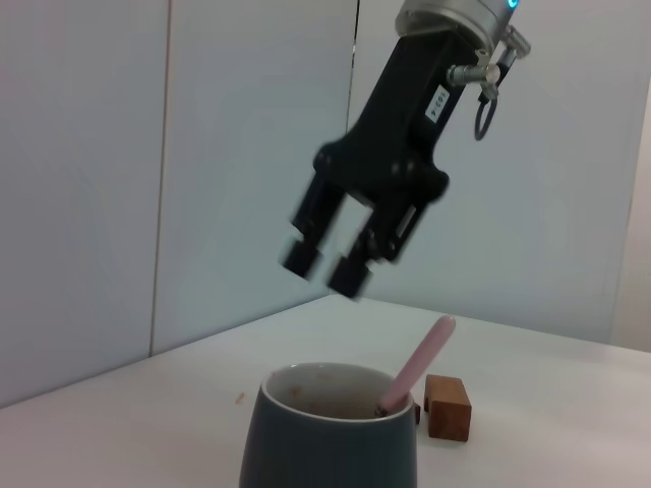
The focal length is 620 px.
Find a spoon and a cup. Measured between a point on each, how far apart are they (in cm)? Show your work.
Spoon: at (417, 364), depth ≈ 33.5 cm
Cup: at (332, 439), depth ≈ 27.9 cm
Offset in the image plane ≈ 5.3 cm
Depth offset = 33.5 - 27.9 = 5.6 cm
Total distance = √(offset in the image plane² + depth offset²) = √(5.3² + 5.6²) = 7.7 cm
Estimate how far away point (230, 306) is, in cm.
70.8
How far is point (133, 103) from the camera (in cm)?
53.0
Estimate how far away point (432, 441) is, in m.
0.467
